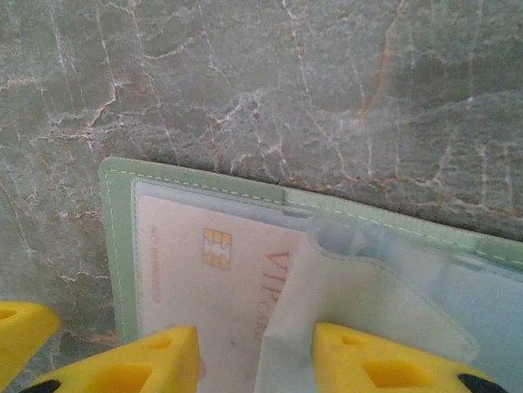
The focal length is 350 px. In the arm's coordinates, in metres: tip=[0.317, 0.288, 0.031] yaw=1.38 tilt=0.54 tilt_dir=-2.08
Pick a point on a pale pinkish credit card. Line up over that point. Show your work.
Pale pinkish credit card: pixel (212, 271)
Where the gripper would land: (263, 329)
Offset right in the picture ≈ -0.015 m
Offset up in the picture ≈ 0.015 m
Picture right, in the arm's axes = (cos(yaw), sin(yaw)) = (cos(1.38), sin(1.38)) = (0.190, 0.982)
Picture up, in the arm's axes = (-sin(yaw), cos(yaw)) = (-0.982, 0.190)
Move = offset right × picture right + offset up × picture up = -0.015 × (0.190, 0.982) + 0.015 × (-0.982, 0.190) = (-0.018, -0.012) m
New position = tip + move = (0.317, 0.288) + (-0.018, -0.012) = (0.299, 0.276) m
Distance to move = √((-0.018)² + (-0.012)²) = 0.022 m
Lined up already (within 0.02 m)? 0.022 ≥ 0.02, so no
